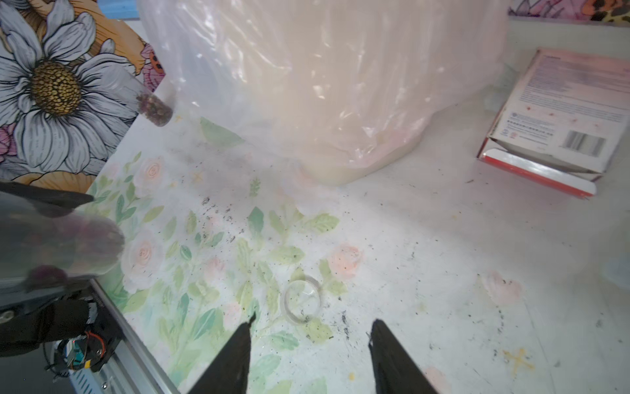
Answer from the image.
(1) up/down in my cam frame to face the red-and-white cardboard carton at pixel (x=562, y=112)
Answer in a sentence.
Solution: In image space, the end effector points at the red-and-white cardboard carton at pixel (x=562, y=112) after moving up.
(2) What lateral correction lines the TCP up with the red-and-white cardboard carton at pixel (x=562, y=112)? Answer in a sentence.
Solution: The left-right offset of the red-and-white cardboard carton at pixel (x=562, y=112) with respect to the end effector is 27.5 cm right.
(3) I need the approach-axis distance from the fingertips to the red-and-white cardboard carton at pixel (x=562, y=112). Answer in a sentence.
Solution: For the fingertips to be even with the red-and-white cardboard carton at pixel (x=562, y=112), the arm must advance 19.8 cm.
